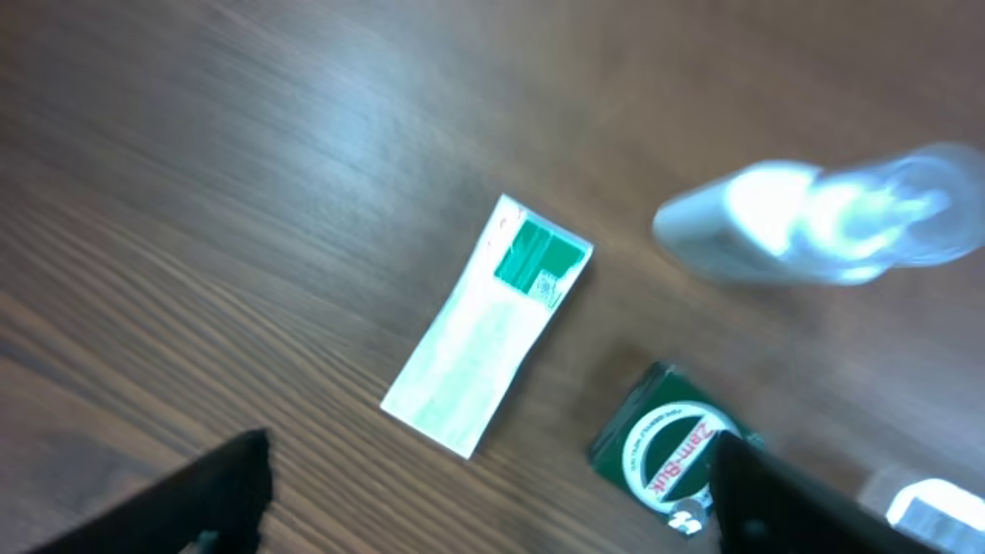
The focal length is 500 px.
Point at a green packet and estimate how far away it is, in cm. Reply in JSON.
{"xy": [651, 453], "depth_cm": 24.4}
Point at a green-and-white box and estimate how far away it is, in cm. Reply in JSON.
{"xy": [528, 260], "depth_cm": 24.1}
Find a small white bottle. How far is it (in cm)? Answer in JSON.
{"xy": [791, 222], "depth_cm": 16.6}
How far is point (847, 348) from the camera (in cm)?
26.9
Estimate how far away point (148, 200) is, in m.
0.27
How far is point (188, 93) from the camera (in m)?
0.28
